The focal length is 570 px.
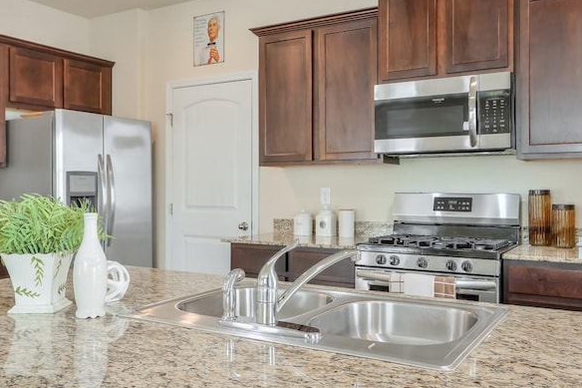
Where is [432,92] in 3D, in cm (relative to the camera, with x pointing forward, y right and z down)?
(315, 79, -57)

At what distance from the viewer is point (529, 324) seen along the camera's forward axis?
1394mm

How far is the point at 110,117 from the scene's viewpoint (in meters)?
4.16

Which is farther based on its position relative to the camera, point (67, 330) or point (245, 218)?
point (245, 218)

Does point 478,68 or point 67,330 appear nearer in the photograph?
point 67,330

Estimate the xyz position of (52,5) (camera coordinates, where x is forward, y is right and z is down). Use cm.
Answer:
(461, -194, -153)

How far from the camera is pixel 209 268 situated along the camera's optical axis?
4.45 metres

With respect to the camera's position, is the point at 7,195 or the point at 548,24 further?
the point at 7,195

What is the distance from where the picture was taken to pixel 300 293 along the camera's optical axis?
6.08 ft

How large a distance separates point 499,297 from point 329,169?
1.57 metres

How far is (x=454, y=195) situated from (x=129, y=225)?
2.40 m

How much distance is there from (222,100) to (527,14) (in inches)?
90.0

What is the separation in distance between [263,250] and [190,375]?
2458mm

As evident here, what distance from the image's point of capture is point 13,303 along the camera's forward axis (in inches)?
66.7

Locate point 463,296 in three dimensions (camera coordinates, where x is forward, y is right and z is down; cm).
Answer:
(280, 86, 51)

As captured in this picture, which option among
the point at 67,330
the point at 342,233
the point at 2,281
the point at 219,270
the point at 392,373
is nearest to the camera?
the point at 392,373

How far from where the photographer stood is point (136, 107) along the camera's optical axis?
15.5ft

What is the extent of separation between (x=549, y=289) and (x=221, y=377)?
6.79 ft

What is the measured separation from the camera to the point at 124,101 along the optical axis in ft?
15.7

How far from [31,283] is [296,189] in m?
2.67

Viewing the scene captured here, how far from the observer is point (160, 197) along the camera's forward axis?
471cm

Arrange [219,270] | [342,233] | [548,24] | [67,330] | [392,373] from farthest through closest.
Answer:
1. [219,270]
2. [342,233]
3. [548,24]
4. [67,330]
5. [392,373]

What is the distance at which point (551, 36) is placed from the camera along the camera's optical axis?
2884 mm
